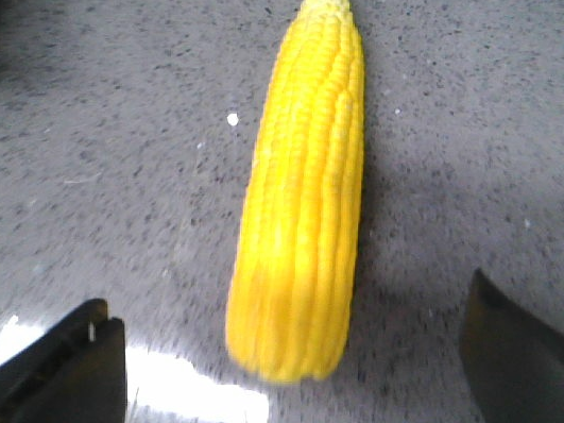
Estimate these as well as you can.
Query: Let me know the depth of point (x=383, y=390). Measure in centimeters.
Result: 24.4 cm.
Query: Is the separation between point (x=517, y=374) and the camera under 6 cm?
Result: No.
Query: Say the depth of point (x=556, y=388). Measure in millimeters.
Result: 81 mm.
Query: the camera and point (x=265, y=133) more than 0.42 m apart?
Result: No.
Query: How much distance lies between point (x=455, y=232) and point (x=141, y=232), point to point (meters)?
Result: 0.153 m.
